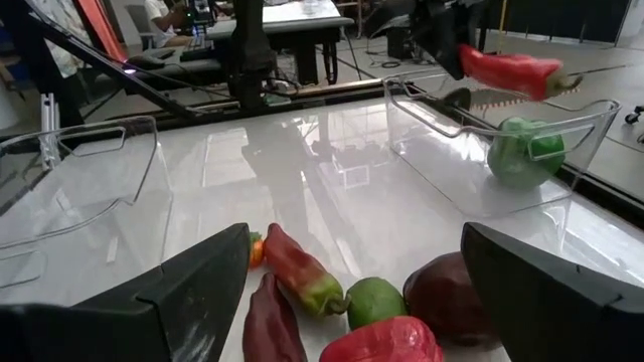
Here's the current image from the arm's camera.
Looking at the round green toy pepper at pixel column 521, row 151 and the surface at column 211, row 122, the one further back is the surface at column 211, row 122.
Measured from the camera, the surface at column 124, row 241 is 15.1 inches away.
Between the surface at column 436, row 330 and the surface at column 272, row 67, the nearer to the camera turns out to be the surface at column 436, row 330.
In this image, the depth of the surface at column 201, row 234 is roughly 15.1 inches.
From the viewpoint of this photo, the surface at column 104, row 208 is 17.9 inches away.
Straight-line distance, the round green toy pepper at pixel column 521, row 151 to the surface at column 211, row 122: 23.3 inches.
